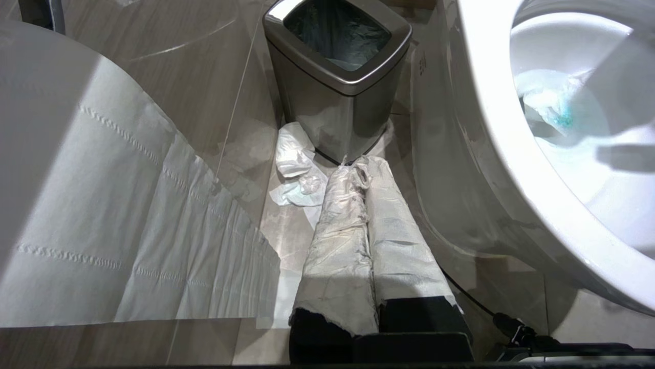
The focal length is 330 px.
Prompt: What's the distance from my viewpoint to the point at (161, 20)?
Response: approx. 29.7 cm

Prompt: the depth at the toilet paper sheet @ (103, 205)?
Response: approx. 13.0 cm

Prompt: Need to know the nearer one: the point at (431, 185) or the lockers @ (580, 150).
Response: This photo doesn't show any lockers.

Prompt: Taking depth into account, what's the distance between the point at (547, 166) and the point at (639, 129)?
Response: approx. 26.9 cm

